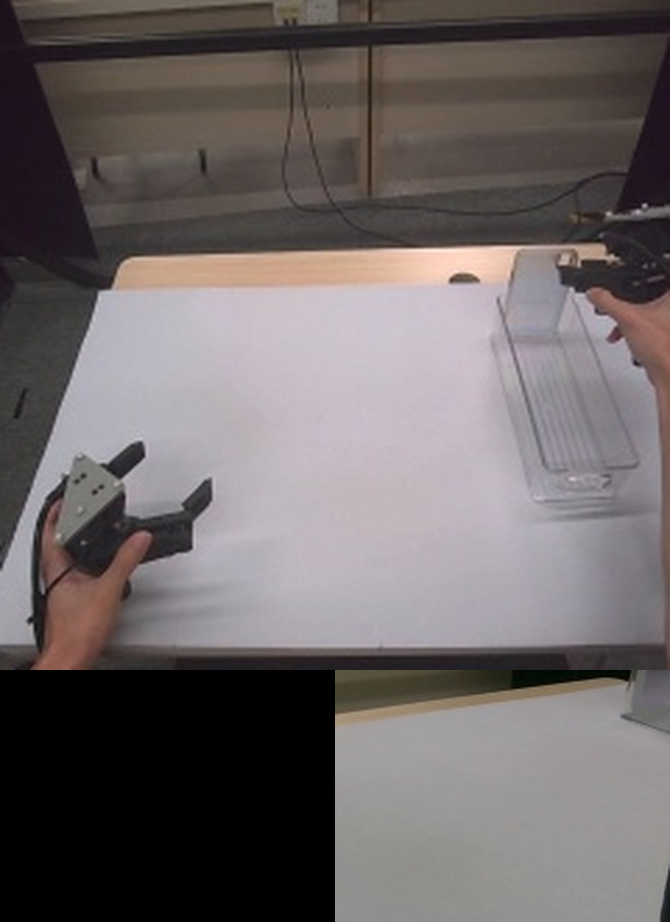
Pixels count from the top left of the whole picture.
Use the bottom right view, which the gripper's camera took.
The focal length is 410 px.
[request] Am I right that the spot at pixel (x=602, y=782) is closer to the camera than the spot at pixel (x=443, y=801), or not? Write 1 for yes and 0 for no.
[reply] 0
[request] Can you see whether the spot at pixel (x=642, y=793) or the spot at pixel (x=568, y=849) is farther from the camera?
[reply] The spot at pixel (x=642, y=793).
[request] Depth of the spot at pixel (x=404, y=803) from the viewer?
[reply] Approximately 0.289 meters.
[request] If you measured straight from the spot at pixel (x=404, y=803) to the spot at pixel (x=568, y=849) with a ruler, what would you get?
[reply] Approximately 0.117 meters.
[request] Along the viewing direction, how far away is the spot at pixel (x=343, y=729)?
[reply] Approximately 0.392 meters.
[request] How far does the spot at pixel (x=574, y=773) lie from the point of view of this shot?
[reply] Approximately 0.362 meters.
